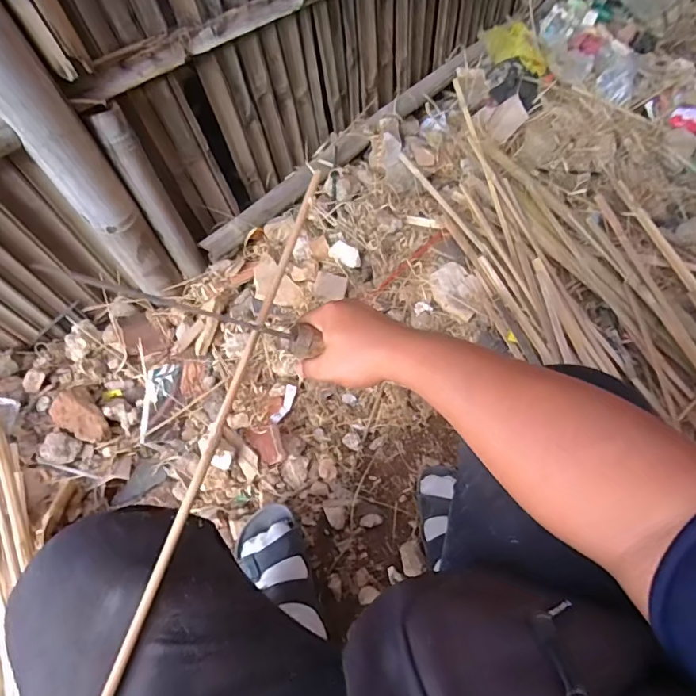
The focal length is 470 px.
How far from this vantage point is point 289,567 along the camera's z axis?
2.230ft

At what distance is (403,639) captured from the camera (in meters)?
0.286

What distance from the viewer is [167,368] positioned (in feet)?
2.697

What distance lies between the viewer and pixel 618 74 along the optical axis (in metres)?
1.043

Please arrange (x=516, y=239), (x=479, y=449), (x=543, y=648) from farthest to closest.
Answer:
(x=516, y=239) > (x=479, y=449) > (x=543, y=648)

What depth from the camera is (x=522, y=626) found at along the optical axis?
286 mm

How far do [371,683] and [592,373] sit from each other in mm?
324

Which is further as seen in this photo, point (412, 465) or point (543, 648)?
point (412, 465)

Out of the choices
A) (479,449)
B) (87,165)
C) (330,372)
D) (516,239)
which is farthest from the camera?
(516,239)

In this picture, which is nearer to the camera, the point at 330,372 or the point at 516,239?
the point at 330,372

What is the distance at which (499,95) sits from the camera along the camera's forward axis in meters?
1.122

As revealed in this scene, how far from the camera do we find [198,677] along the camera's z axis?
0.342 meters

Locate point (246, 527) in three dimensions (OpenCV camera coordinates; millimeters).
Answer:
(-160, 282, 743)

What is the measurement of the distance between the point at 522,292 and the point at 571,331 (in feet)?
0.350

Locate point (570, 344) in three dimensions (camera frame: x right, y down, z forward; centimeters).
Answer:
(37.3, -0.6, 79.4)

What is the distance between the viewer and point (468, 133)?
3.332 feet

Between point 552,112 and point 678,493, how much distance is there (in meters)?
1.044

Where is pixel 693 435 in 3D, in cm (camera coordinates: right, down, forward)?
(55.2, 14.0, 75.7)

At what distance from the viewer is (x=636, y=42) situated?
117.3cm

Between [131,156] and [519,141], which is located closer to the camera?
[131,156]

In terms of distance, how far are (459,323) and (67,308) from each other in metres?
0.701

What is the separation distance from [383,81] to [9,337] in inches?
34.58

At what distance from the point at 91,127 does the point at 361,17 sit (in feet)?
1.781
